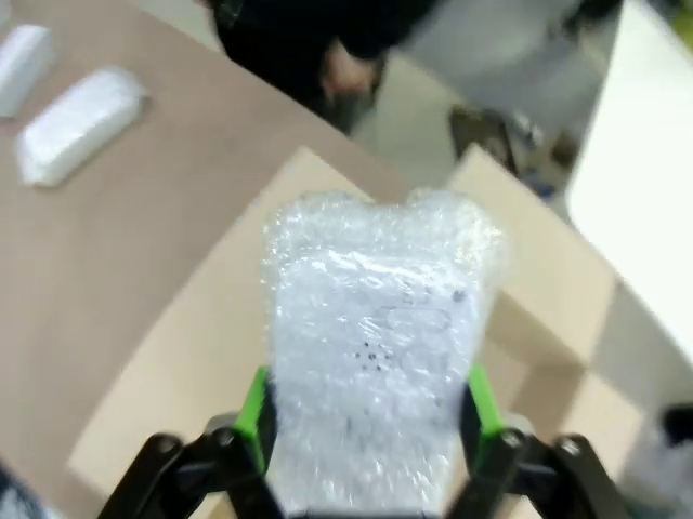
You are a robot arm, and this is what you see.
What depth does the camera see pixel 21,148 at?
The camera is 339 mm from pixel 21,148.
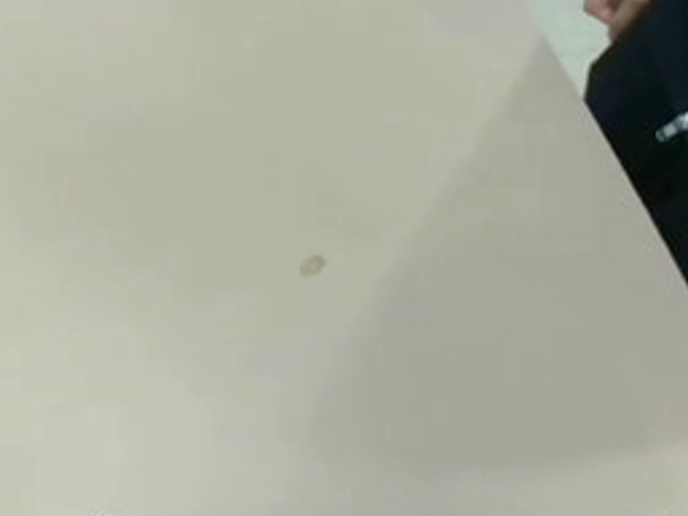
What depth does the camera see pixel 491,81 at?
The camera is 653 mm from pixel 491,81.
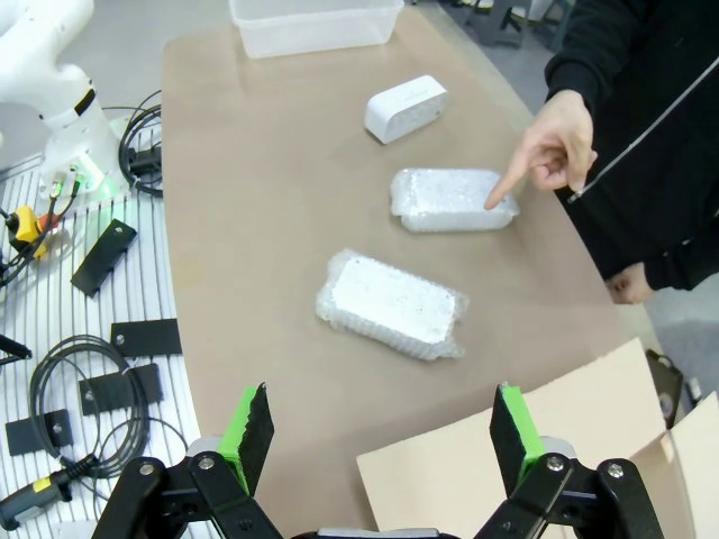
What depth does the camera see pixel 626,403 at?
The camera is 356 mm from pixel 626,403.
